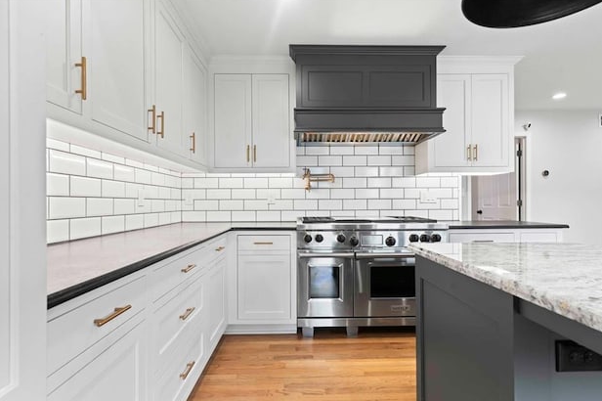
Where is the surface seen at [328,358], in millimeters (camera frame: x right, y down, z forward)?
(199, 1125, 2335)

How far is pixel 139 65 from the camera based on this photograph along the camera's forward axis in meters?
1.71

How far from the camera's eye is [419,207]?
134 inches

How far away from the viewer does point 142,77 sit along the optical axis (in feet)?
5.75

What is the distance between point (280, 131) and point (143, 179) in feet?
4.09

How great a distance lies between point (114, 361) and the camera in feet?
3.31

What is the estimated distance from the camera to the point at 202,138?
9.52 ft

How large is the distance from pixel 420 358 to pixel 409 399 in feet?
2.03

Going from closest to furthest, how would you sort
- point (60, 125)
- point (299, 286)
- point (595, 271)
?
1. point (595, 271)
2. point (60, 125)
3. point (299, 286)

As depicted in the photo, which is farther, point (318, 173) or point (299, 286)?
point (318, 173)

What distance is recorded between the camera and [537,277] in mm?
822

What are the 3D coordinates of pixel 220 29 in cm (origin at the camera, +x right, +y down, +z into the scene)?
(-62, -132, 257)

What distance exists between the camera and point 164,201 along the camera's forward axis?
2.87 metres

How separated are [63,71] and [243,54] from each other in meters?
2.03

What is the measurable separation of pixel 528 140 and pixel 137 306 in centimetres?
609

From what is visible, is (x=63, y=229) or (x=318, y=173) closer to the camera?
(x=63, y=229)

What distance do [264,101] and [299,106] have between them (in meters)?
0.37

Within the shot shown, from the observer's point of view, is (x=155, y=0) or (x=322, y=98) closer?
(x=155, y=0)

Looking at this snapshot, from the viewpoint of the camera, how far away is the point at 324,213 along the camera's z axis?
337 cm

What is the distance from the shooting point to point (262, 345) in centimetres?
255

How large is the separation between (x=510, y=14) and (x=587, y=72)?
142 inches

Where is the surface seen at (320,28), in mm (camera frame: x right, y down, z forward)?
(149, -1329, 2556)

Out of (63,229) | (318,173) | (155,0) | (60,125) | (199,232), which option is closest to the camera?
(60,125)
